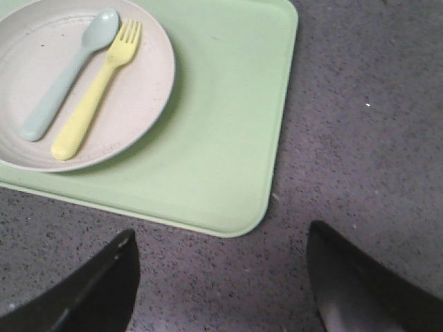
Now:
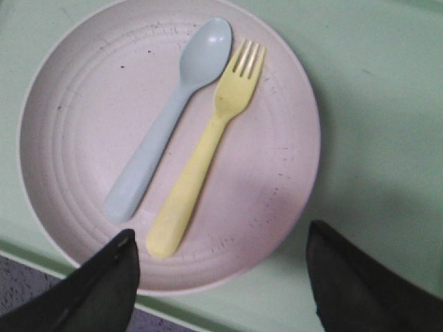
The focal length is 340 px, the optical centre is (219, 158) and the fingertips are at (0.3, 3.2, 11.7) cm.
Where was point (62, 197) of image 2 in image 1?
out of view
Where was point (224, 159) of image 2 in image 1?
[114, 95]
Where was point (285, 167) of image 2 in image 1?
[158, 94]
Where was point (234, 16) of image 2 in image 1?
[120, 5]
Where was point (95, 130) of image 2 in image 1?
[18, 86]
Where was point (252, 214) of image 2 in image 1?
[134, 126]
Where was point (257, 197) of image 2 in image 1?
[138, 115]
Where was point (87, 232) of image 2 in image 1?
[6, 148]
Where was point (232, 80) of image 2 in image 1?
[120, 44]
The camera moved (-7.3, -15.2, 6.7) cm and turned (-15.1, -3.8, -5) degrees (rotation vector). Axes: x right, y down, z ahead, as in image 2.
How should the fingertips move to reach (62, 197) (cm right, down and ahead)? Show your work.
In image 1: out of view, so can't triangulate
Estimated depth ~ 23.3 cm
Right of the camera ~ -10.6 cm
Down from the camera ~ 2.7 cm
From the fingertips = (right, down, depth) - fingertips = (-10.6, 2.7, 23.3) - (0.3, 3.2, 11.7) = (-10.9, -0.5, 11.6) cm
If I closed now, would that point be between the fingertips? no
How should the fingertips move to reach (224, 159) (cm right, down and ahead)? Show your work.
In image 1: (114, 95)
Lens distortion: small
Without the rotation = (114, 95) rotated by (15.1, 3.8, 5) degrees = (140, -12)
Shift in y = -12 - 159 = -171 px
Pixels from centre = -12 - 158 = -170 px
Depth = (focal length * move down - pixels from centre * move ahead) / shift = (340 * (-15.2) - (-170) * 6.7) / (-171) = (-5168 - (-1139)) / (-171) = -4029 / (-171) = 23.6 cm
Right of the camera = (x - centre x) * depth / focal length = (224 - 219) * 23.6 / 340 = 0.3 cm
Down from the camera = (y - centre y) * depth / focal length = (159 - 158) * 23.6 / 340 = 0.1 cm
From the fingertips = (right, down, depth) - fingertips = (0.3, 0.1, 23.6) - (0.3, 3.2, 11.7) = (0.0, -3.1, 11.9) cm
If I closed now, would that point be between the fingertips? no
